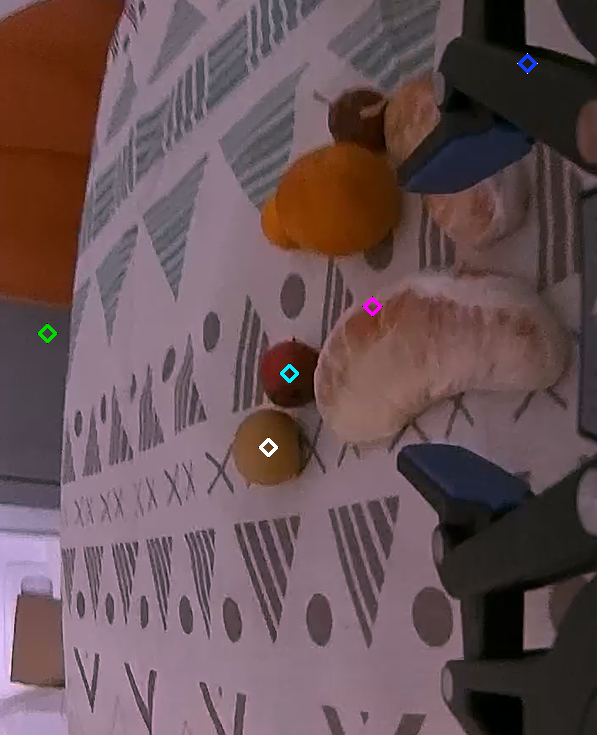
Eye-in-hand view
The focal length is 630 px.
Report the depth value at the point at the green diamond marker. I'd estimate 164 cm.
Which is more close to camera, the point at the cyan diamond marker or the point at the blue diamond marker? The point at the blue diamond marker, it seems.
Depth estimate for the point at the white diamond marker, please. The point at the white diamond marker sits about 23 cm away.
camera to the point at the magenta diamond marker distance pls I'd say 19 cm.
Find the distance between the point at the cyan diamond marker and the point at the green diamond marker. Approximately 158 cm.
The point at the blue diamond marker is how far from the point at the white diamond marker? Best guess: 18 cm.
